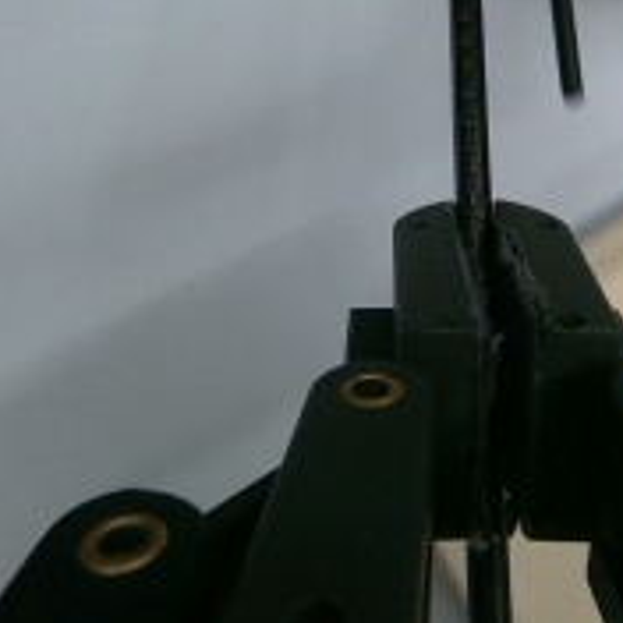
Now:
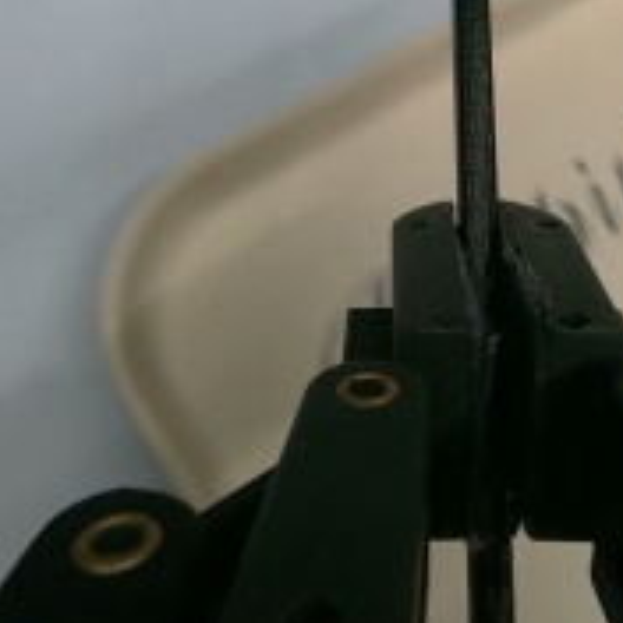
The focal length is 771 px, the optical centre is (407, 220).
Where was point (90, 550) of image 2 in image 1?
on the gripper
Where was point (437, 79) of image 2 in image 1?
out of view
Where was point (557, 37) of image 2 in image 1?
out of view
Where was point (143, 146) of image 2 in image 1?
hidden
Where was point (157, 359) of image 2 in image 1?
hidden
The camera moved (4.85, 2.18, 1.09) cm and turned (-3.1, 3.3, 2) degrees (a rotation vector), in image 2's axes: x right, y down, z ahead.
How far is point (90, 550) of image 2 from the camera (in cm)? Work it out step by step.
Same point in image 1: it moves with the camera, so can't triangulate
Depth by eye ≈ 5.4 cm
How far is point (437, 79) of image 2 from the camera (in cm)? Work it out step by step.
Same point in image 1: out of view, so can't triangulate
Depth by eye ≈ 17.7 cm
